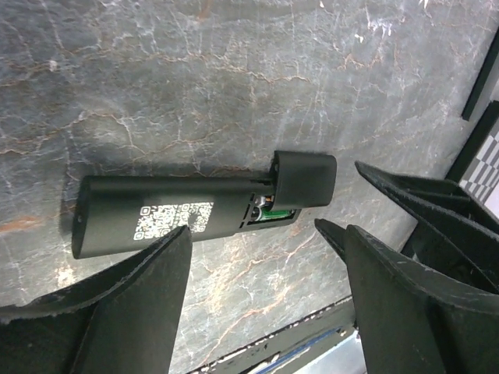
the remote control L/R of the gripper: Right.
the remote control approach depth from the jaw tips: 25 centimeters.
